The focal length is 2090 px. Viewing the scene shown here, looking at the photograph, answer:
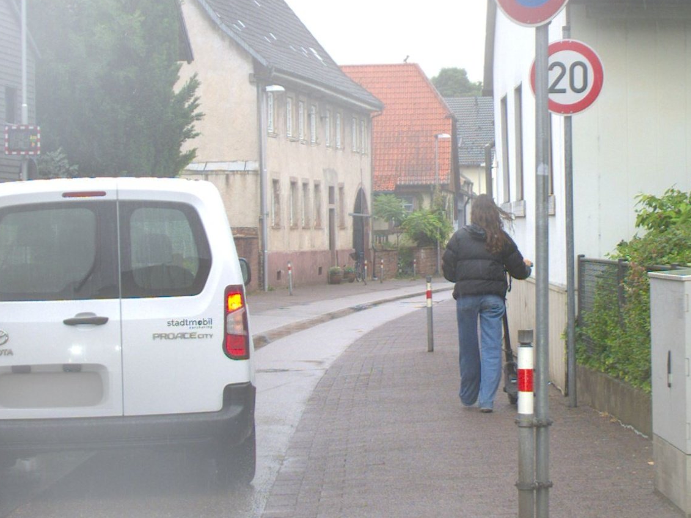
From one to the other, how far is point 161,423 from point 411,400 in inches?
295

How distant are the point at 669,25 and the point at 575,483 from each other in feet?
23.1

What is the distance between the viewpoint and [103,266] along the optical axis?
36.7 feet

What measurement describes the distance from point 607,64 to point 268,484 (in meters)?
6.32

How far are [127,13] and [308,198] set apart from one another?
2632cm

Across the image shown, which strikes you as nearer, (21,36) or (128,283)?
(128,283)

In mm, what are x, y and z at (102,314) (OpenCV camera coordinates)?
(-1295, 295, 11147)

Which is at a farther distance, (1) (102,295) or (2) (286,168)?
(2) (286,168)

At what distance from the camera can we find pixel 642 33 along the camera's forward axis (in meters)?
17.5

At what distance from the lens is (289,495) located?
37.2ft

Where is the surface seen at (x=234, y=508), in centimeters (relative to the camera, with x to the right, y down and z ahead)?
(-58, 129, 1089)

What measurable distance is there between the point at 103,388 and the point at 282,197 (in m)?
53.8

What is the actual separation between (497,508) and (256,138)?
55.5 metres

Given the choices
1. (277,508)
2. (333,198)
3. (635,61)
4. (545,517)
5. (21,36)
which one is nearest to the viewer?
(545,517)

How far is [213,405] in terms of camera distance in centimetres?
1125

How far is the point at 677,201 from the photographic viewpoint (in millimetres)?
17542

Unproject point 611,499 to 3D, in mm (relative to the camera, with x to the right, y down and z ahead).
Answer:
(1314, 1177, 10378)

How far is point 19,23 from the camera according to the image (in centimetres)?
3943

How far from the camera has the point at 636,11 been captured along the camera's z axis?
17.2 metres

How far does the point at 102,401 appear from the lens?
11.2 m

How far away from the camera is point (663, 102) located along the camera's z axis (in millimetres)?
17583

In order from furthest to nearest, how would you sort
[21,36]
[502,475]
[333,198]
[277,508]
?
1. [333,198]
2. [21,36]
3. [502,475]
4. [277,508]

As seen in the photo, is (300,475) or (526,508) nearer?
(526,508)
